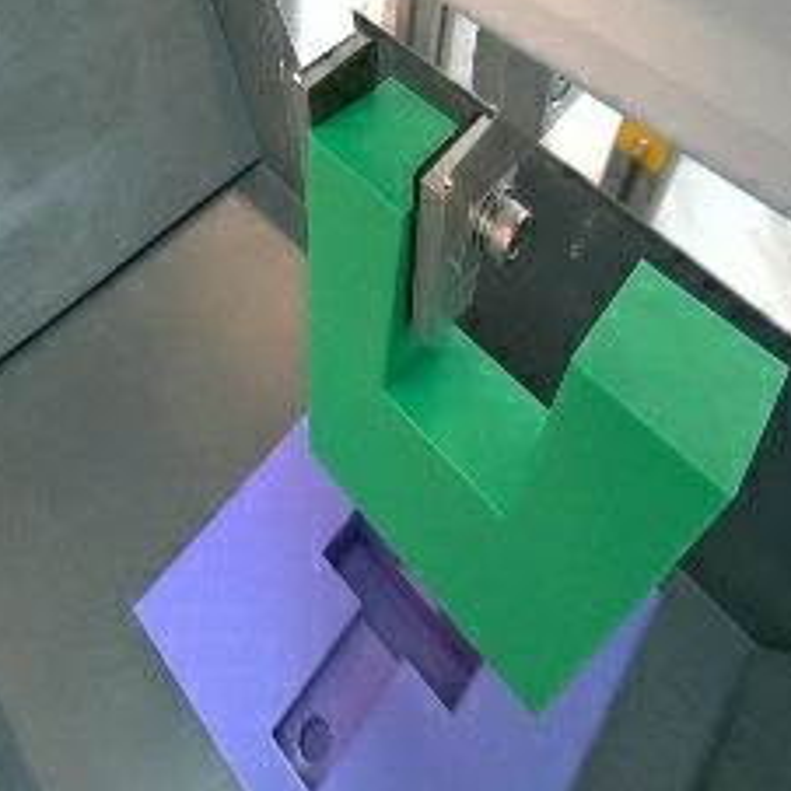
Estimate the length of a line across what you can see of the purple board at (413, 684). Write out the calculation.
Physical span ≈ 24.8 cm
Endpoints: (174, 566), (578, 766)
Span in the image = sqrt((578 - 174)^2 + (766 - 566)^2) = 451 px
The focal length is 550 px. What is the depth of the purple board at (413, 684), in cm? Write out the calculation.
Depth = focal length * physical span / span in the image = 550 * 24.8 / 451 = 30.2 cm
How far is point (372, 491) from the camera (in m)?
0.179
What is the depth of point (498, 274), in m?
0.439
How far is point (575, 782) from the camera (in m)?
0.339
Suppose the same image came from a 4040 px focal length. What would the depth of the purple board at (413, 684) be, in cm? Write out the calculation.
Depth = focal length * physical span / span in the image = 4040 * 24.8 / 451 = 222.2 cm
